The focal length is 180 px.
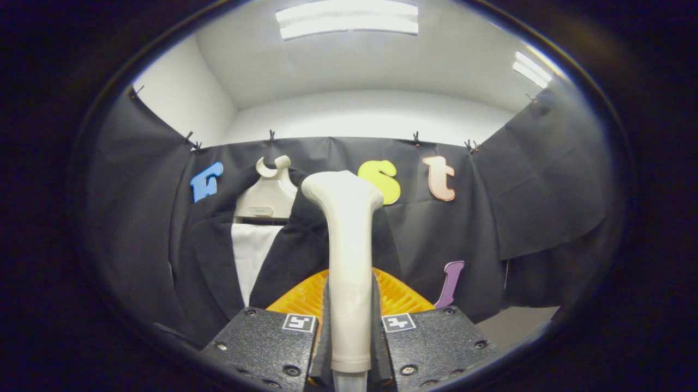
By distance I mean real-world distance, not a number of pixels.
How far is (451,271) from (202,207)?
92.5 cm

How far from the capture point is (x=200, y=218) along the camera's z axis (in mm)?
226

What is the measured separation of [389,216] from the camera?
739 millimetres

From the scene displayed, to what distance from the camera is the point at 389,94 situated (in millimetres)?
1236

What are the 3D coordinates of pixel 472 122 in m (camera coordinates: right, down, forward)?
(0.967, -0.758, 1.073)

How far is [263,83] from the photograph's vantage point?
3.993 feet

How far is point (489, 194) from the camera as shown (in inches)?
30.39

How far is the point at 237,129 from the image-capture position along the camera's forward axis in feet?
4.145

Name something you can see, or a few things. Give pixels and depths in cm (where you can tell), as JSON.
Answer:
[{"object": "white shirt", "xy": [252, 256], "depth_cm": 21.4}, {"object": "dark jacket", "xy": [207, 261], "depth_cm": 18.7}, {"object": "pale plastic hanger", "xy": [268, 196]}, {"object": "dark cloth wall", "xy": [535, 190]}]

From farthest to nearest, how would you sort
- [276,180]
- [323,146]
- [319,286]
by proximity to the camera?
[323,146], [276,180], [319,286]

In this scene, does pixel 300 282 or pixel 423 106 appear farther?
pixel 423 106

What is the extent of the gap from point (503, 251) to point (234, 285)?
1.052m

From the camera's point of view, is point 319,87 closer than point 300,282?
No

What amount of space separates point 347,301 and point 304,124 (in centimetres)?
131.6

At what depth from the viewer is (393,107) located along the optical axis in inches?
45.02

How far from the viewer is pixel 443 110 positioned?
3.725 ft

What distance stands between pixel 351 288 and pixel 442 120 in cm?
140.2

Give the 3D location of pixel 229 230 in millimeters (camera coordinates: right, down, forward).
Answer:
(-193, 48, 226)
